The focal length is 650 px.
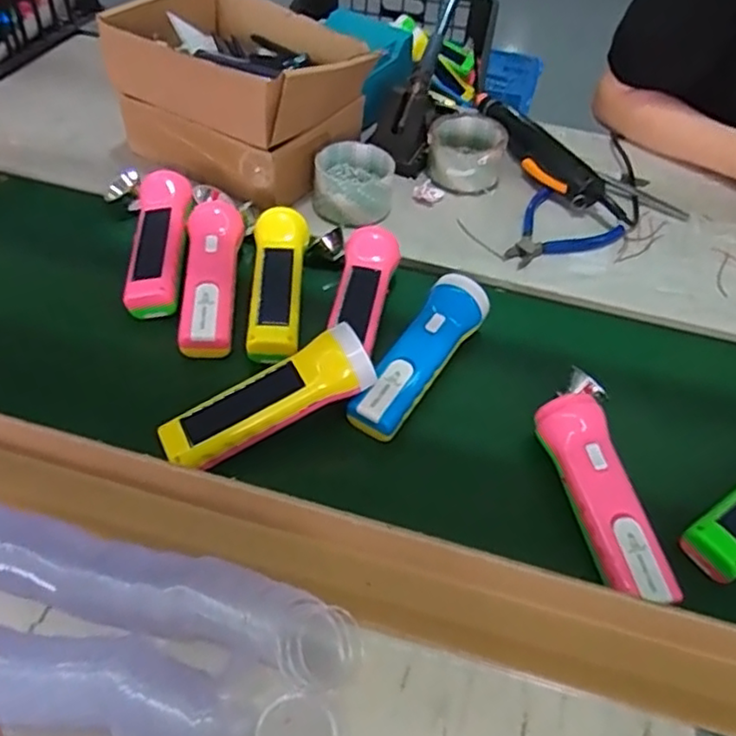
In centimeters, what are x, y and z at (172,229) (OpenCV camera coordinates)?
(-18.3, -13.0, 61.1)

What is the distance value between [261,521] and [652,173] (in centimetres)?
66.2

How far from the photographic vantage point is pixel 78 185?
2.317 feet

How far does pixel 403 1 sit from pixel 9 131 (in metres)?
1.014

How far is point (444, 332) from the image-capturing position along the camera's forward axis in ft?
1.819

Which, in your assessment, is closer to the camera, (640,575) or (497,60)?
(640,575)

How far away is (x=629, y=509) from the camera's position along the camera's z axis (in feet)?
1.498

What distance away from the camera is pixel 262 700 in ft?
1.258

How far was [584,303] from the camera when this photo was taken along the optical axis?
64.5 cm

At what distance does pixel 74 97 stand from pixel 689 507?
0.802 meters

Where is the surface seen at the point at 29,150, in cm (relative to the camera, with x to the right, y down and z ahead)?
(-39.1, -25.2, 75.6)

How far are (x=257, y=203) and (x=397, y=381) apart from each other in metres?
0.276

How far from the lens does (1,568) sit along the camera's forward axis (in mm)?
402

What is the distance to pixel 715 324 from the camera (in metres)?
0.636

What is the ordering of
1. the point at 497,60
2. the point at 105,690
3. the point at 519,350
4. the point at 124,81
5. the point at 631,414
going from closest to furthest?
the point at 105,690 → the point at 631,414 → the point at 519,350 → the point at 124,81 → the point at 497,60

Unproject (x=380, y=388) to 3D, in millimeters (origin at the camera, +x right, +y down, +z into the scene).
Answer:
(10, 16, 513)

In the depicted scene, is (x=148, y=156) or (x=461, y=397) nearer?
(x=461, y=397)

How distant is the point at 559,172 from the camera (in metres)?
0.756

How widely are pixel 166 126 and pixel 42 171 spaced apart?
0.504ft

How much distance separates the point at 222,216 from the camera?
0.615 meters

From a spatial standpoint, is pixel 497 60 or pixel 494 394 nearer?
pixel 494 394

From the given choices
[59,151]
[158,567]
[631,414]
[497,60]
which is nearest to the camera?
[158,567]

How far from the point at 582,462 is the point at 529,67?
4.374 feet
